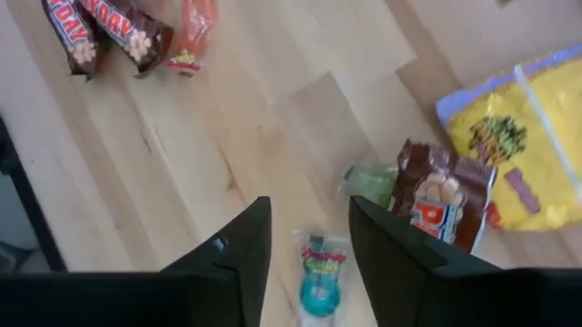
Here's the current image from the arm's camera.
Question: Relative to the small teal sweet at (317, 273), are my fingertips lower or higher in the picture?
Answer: higher

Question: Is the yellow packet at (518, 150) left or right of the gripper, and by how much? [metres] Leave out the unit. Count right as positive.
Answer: +0.100

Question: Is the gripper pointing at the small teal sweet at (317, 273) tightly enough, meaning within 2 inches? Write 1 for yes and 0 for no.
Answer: 0

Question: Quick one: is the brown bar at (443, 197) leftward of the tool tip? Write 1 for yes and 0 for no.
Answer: 0

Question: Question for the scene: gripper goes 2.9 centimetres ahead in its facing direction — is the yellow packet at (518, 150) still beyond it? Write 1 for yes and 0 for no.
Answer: 1

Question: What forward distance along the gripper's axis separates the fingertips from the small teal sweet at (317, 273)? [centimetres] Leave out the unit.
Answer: 4.7

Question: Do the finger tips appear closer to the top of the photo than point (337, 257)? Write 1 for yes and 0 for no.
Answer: 1

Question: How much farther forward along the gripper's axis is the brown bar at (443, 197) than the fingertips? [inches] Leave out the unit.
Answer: 0.7

